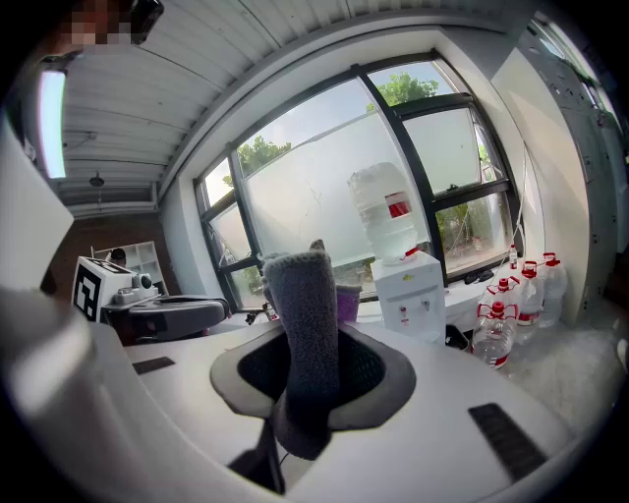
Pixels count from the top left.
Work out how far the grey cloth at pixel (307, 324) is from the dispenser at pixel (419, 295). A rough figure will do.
approx. 29in
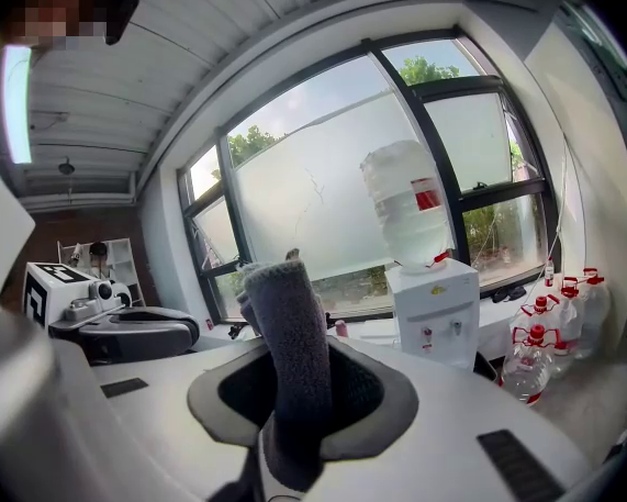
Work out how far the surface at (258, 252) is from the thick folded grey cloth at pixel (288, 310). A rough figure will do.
approx. 62in
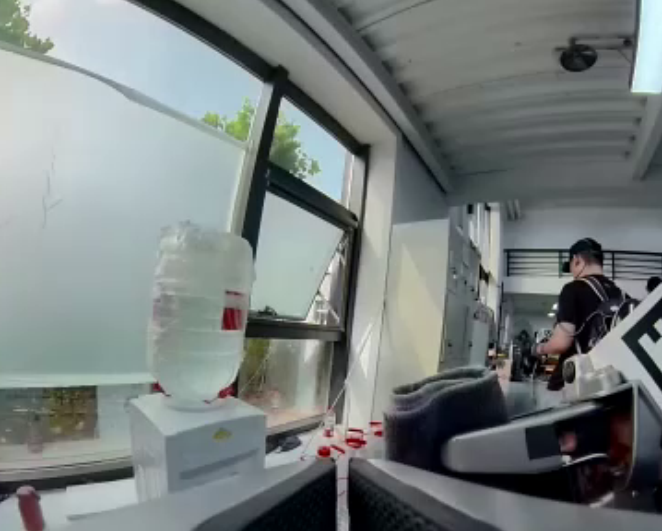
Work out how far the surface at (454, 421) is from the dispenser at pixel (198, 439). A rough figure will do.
approx. 25in
